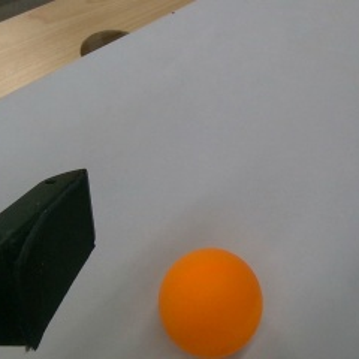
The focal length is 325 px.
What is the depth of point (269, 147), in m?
0.195
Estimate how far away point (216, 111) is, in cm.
20.6
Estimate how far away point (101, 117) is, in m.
0.196
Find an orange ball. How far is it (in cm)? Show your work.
Location: (210, 299)
Edge pixels: (159, 303), (262, 303)
Size in the image = 262 - 159 = 103 px
Actual size ≈ 3.9 cm
Depth = focal length * actual size / size in the image = 325 * 3.9 / 103 = 12.3 cm
